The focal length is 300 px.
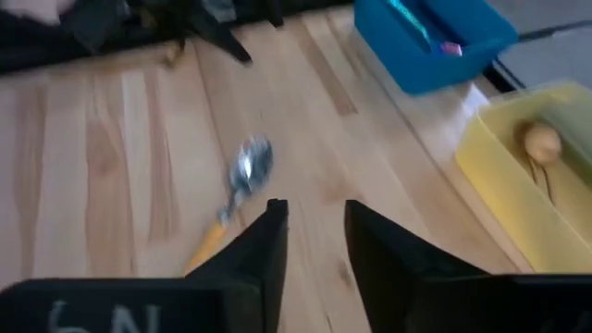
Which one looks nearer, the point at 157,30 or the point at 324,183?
the point at 324,183

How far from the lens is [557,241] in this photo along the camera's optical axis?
0.232m

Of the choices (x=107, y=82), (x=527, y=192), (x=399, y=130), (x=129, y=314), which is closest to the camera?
(x=129, y=314)

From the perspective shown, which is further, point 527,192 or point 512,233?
point 512,233

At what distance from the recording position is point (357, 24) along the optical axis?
1.428 feet

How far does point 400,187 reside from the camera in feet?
1.004

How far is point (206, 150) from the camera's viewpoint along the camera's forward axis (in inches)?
12.88

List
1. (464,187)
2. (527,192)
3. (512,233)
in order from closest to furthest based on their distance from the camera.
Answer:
(527,192), (512,233), (464,187)

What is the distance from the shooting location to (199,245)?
0.898 feet

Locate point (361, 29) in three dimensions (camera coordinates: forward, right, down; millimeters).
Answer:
(427, 96, -192)

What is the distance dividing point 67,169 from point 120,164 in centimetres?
5.6

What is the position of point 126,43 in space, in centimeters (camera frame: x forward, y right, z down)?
(39.8, -22.4, -16.0)

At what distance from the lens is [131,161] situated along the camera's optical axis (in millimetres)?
320

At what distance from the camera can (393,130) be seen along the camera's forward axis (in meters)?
0.343

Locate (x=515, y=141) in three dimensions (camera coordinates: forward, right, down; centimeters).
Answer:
(32.5, 24.3, -2.5)

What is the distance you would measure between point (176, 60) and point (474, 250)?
1.346 ft

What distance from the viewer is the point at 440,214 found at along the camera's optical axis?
292 millimetres

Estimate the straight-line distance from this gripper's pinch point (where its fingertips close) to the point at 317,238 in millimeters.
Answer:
177

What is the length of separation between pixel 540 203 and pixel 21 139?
1.688ft

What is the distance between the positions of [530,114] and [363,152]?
0.597 ft

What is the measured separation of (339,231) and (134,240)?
0.191 meters

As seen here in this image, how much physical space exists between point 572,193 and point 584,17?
90.19 inches

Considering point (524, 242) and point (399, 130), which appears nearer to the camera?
point (524, 242)

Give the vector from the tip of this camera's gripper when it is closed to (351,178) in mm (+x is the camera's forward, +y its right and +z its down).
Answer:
(201, 49, -3)

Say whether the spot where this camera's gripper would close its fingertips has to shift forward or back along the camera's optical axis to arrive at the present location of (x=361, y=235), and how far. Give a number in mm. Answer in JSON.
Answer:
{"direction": "back", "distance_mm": 21}

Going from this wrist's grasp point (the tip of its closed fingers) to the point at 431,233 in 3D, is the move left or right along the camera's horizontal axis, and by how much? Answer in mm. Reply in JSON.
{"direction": "right", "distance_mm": 119}

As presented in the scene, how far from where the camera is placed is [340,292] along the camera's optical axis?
10.02 inches
